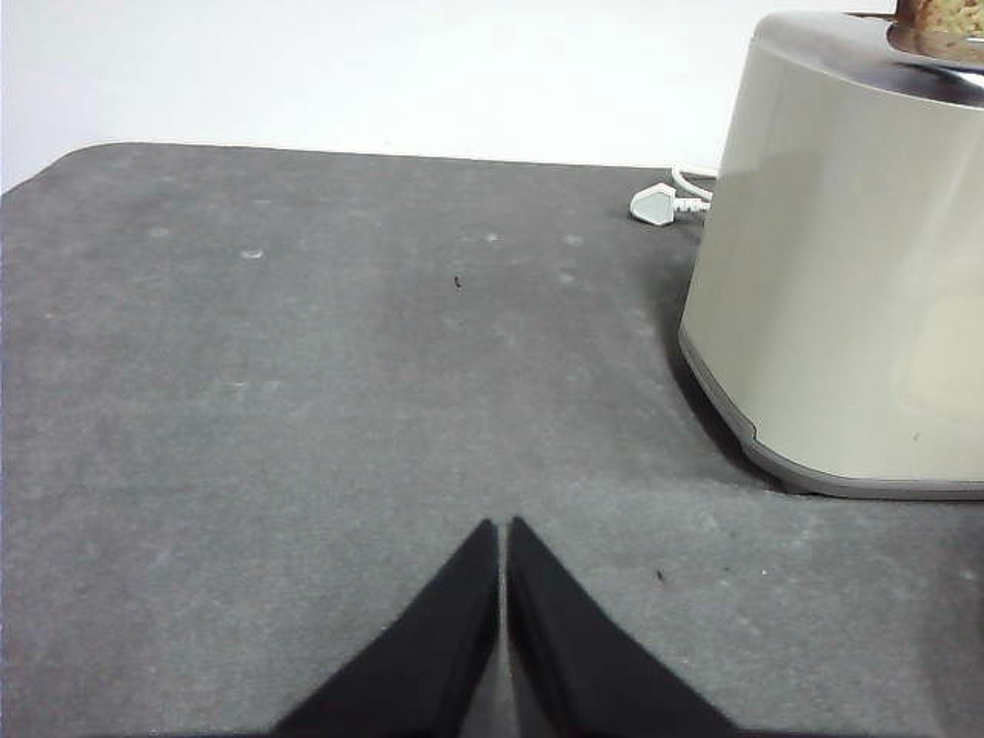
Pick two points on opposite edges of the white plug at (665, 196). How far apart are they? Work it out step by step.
Actual span ≈ 3.2 cm
Edge pixels: (661, 183), (674, 219)
Span in the image = √((674 − 661)² + (219 − 183)²) = 38 px
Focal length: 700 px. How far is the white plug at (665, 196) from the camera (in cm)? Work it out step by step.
Depth = focal length × actual span ÷ span in the image = 700 × 3.2 ÷ 38 = 58.9 cm
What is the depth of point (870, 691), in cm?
23.9
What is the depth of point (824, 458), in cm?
29.5
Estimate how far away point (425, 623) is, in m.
0.086
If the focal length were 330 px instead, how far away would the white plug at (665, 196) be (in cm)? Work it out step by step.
Depth = focal length × actual span ÷ span in the image = 330 × 3.2 ÷ 38 = 27.8 cm
